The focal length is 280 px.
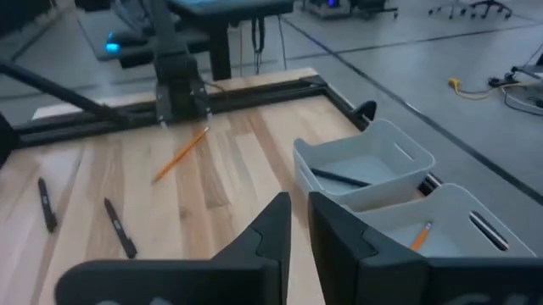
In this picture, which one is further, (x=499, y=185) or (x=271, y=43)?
(x=271, y=43)

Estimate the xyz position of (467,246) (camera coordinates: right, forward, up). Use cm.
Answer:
(26.7, 37.2, -12.6)

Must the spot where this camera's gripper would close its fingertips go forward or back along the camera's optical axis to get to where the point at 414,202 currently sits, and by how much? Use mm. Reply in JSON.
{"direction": "forward", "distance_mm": 278}

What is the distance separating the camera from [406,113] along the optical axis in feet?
7.61

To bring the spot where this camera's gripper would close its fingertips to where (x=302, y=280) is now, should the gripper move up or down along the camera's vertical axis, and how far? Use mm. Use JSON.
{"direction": "down", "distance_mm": 148}

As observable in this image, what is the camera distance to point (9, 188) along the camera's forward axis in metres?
0.49

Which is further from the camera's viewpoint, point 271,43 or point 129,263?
point 271,43

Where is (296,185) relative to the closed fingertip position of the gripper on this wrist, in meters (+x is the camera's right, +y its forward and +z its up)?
(0.033, 0.382, -0.039)

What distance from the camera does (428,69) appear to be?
2984mm

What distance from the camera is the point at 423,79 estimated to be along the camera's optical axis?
2.81 meters

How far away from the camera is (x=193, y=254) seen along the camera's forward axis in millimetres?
390

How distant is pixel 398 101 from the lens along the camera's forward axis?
2.48 meters

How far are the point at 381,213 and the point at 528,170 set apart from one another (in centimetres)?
206.2

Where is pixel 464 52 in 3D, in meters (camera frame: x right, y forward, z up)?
(2.364, 3.345, 1.243)

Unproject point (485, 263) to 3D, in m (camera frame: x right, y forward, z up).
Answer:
(0.028, 0.035, -0.014)

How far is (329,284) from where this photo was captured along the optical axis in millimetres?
80

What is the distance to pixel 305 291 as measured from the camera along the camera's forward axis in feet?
1.15

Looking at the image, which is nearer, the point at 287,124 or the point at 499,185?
the point at 287,124

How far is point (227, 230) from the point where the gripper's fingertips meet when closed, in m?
0.34

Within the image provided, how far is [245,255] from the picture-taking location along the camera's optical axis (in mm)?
60

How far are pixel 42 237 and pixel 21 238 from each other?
0.100 ft

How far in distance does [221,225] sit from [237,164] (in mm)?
140

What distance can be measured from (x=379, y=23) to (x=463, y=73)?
186.4 cm

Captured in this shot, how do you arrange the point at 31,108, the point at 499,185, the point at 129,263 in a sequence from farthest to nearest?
the point at 31,108 > the point at 499,185 > the point at 129,263

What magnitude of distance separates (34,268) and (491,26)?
5608 millimetres

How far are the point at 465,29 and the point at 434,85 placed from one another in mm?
2146

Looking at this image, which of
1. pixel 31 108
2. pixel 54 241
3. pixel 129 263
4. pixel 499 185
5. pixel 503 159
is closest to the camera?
pixel 129 263
